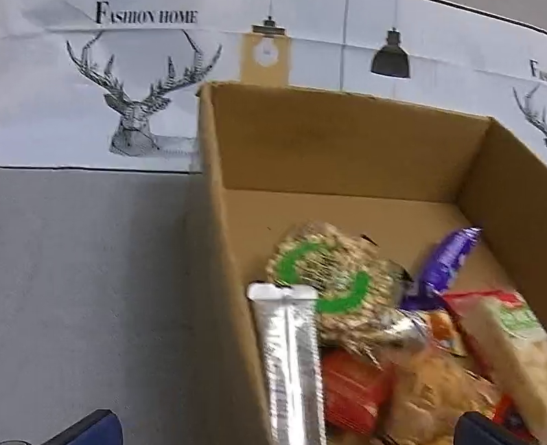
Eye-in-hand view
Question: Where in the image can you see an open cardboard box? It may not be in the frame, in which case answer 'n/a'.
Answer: x=346, y=136

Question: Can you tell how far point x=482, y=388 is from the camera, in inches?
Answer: 11.6 inches

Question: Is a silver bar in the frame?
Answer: yes

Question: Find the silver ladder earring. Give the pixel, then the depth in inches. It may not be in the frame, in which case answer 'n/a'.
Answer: n/a

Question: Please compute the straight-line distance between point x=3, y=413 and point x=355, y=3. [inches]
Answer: 24.1 inches

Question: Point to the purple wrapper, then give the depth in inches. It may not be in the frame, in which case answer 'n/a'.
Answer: x=449, y=264, 15.4 inches

